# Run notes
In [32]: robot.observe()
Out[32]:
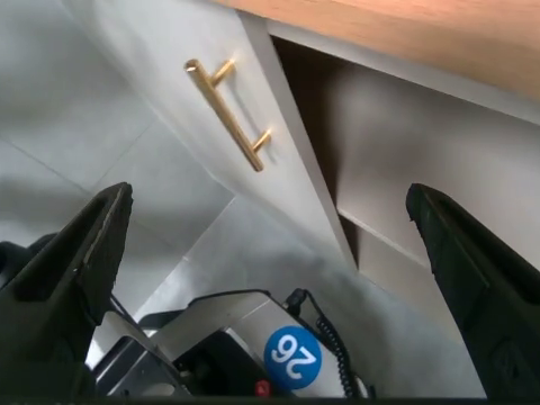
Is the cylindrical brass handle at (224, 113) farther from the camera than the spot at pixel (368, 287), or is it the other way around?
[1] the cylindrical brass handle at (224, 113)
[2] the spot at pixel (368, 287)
2

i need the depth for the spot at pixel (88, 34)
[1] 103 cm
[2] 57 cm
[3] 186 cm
2

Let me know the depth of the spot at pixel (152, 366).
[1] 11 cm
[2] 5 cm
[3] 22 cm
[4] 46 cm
4

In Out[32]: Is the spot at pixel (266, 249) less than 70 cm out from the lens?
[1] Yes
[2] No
2

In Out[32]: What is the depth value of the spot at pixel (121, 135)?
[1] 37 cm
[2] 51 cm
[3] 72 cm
3

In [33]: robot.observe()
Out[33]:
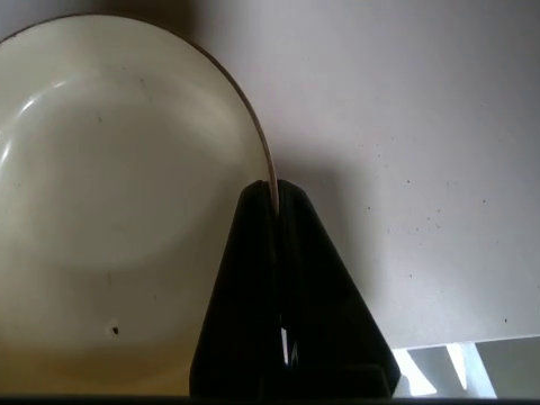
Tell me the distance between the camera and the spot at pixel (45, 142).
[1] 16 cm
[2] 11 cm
1

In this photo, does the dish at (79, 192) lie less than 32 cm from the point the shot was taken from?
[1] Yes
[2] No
1

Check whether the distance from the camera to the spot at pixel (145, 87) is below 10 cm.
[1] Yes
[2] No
2

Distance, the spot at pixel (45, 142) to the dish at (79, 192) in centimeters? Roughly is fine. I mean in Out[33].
3 cm

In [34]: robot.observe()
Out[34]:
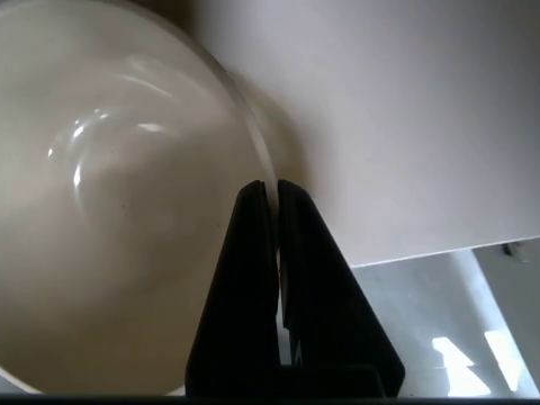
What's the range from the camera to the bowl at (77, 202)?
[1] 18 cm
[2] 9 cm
1

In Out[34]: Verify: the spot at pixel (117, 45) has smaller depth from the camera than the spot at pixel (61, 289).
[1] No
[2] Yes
2

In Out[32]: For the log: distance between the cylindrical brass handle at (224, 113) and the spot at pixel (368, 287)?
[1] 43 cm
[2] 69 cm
2

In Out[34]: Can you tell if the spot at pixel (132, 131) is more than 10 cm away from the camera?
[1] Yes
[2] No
1

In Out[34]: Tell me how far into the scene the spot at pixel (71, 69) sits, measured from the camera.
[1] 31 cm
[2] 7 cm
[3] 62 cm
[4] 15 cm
4

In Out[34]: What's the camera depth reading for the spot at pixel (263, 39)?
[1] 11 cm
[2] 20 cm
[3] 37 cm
2

